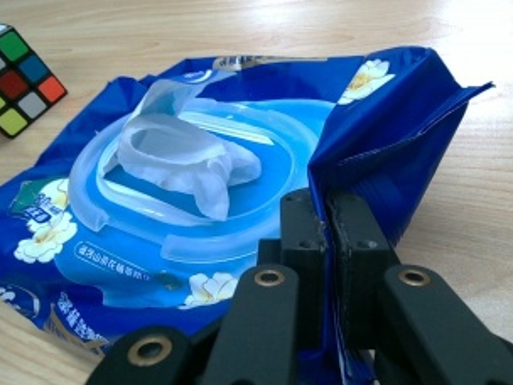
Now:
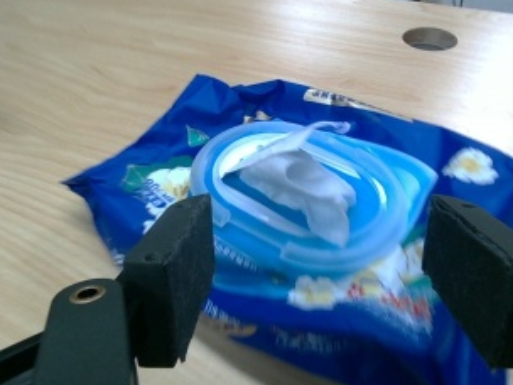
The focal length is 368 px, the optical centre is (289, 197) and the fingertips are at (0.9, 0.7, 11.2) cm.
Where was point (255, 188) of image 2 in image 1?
[143, 178]
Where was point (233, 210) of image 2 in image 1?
[115, 209]
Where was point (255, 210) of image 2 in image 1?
[140, 204]
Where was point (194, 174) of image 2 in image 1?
[73, 176]
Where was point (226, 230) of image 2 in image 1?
[106, 235]
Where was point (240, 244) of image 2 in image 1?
[122, 249]
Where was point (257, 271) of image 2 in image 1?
[147, 278]
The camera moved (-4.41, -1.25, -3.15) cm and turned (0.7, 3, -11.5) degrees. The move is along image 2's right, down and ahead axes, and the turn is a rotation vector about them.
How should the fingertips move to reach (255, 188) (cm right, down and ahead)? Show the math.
Match in image 1: (143, 178)
Lens distortion: small
Corrected for the turn = (143, 178) rotated by (-0.7, -3, 11.5) degrees = (127, 151)
Shift in x = 127 − 255 = -128 px
Pixels from centre = 127 − 289 = -162 px
Depth = (focal length × move right − pixels from centre × move ahead) / shift = (368 × (-4.41) − (-162) × (-3.15)) / (-128) = (-1622.88 − 510.3) / (-128) = -2133.18 / (-128) = 16.7 cm
Right of the camera = (x − centre x) × depth / focal length = (255 − 289) × 16.7 / 368 = -1.5 cm
Down from the camera = (y − centre y) × depth / focal length = (188 − 197) × 16.7 / 368 = -0.4 cm
From the fingertips = (right, down, depth) − fingertips = (-1.5, -0.4, 16.7) − (0.9, 0.7, 11.2) = (-2.4, -1.1, 5.5) cm
Is that point where the fingertips would close? no
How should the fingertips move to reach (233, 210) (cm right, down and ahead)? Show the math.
Match in image 1: (115, 209)
Lens distortion: small
Corrected for the turn = (115, 209) rotated by (-0.7, -3, 11.5) degrees = (92, 176)
Shift in x = 92 − 233 = -141 px
Pixels from centre = 92 − 289 = -197 px
Depth = (focal length × move right − pixels from centre × move ahead) / shift = (368 × (-4.41) − (-197) × (-3.15)) / (-141) = (-1622.88 − 620.55) / (-141) = -2243.43 / (-141) = 15.9 cm
Right of the camera = (x − centre x) × depth / focal length = (233 − 289) × 15.9 / 368 = -2.4 cm
Down from the camera = (y − centre y) × depth / focal length = (210 − 197) × 15.9 / 368 = 0.6 cm
From the fingertips = (right, down, depth) − fingertips = (-2.4, 0.6, 15.9) − (0.9, 0.7, 11.2) = (-3.3, -0.1, 4.7) cm
Is that point where the fingertips would close? no
